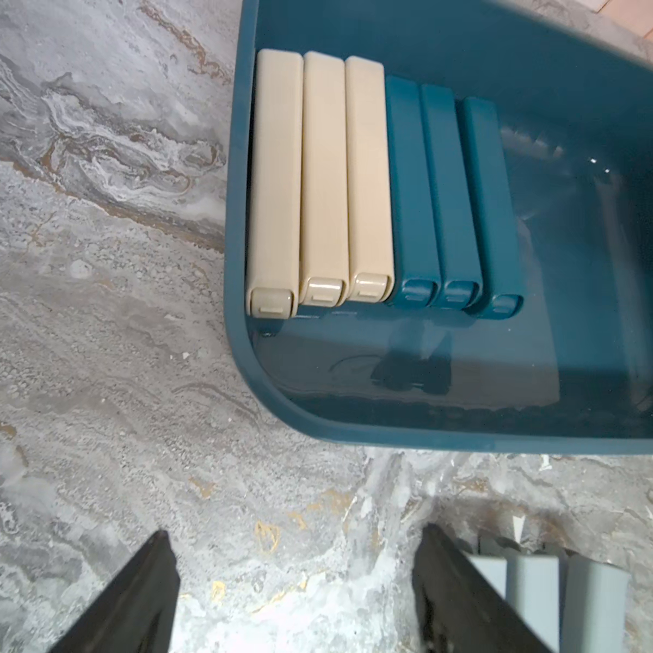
(1) alignment move for the beige bar at (271, 300), in centimeters?
Solution: Left 1.3 centimeters, up 1.8 centimeters.
(2) How much farther forward along the gripper's axis is the beige bar at (271, 300) than the fingertips?
Options: 6.6 centimeters | 18.2 centimeters | 11.0 centimeters
Solution: 11.0 centimeters
